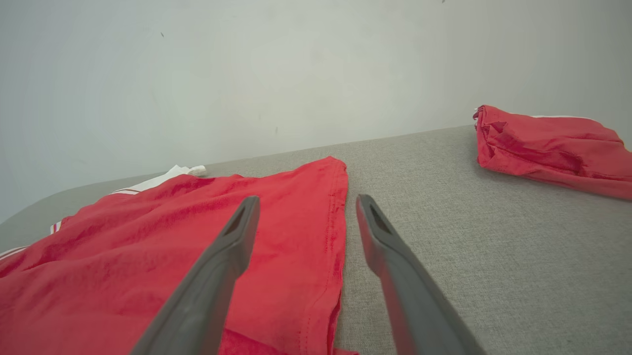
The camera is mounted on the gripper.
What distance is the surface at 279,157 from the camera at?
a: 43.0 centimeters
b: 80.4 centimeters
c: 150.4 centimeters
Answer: a
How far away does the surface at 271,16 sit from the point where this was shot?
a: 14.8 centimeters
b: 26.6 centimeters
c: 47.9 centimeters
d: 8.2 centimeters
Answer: c
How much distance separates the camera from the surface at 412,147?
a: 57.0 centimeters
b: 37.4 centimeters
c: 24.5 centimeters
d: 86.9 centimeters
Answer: b
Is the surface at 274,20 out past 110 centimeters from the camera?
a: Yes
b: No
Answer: b
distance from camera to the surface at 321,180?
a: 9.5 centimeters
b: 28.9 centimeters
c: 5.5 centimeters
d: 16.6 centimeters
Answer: b
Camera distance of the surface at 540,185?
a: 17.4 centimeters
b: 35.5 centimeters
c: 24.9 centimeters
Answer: c
